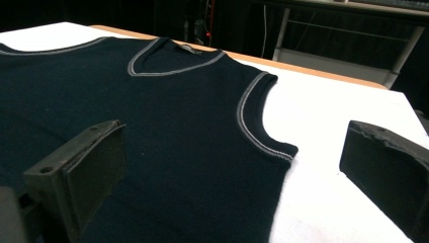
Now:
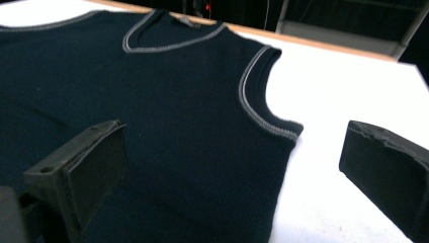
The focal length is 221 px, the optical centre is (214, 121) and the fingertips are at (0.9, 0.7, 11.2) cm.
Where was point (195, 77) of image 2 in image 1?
[196, 100]
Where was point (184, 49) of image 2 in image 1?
[186, 74]
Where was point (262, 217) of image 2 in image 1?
[259, 235]
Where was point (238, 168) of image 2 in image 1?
[235, 188]
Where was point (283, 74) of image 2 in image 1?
[279, 99]
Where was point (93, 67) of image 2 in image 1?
[100, 89]
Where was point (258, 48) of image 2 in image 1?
[256, 74]
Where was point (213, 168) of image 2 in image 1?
[212, 187]
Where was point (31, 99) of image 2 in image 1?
[41, 119]
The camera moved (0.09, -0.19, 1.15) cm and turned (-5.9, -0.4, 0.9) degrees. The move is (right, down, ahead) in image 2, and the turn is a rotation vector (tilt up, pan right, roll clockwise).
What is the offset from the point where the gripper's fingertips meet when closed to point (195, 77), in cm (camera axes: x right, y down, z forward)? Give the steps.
Match in image 1: (196, 100)
Lens distortion: small
With the camera's turn undone = (196, 100) rotated by (5.9, 0.4, -0.9) degrees = (197, 77)
Shift in x = 197 - 195 = 2 px, too small to triangulate
Depth: about 26.9 cm
Right of the camera = (x - centre x) * depth / focal length = (195 - 214) * 26.9 / 221 = -2.3 cm
Down from the camera = (y - centre y) * depth / focal length = (77 - 121) * 26.9 / 221 = -5.4 cm
From the fingertips = (right, down, depth) - fingertips = (-2.3, -5.4, 26.9) - (0.9, 0.7, 11.2) = (-3.2, -6.1, 15.7) cm
Would the fingertips close on that exact spot? no
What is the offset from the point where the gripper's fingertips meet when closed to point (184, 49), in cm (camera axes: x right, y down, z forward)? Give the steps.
Match in image 1: (186, 74)
Lens distortion: small
With the camera's turn undone = (186, 74) rotated by (5.9, 0.4, -0.9) degrees = (186, 50)
Shift in x = 186 - 184 = 2 px, too small to triangulate
Depth: about 33.2 cm
Right of the camera = (x - centre x) * depth / focal length = (184 - 214) * 33.2 / 221 = -4.5 cm
Down from the camera = (y - centre y) * depth / focal length = (49 - 121) * 33.2 / 221 = -10.8 cm
From the fingertips = (right, down, depth) - fingertips = (-4.5, -10.8, 33.2) - (0.9, 0.7, 11.2) = (-5.4, -11.5, 22.0) cm
Would the fingertips close on that exact spot? no
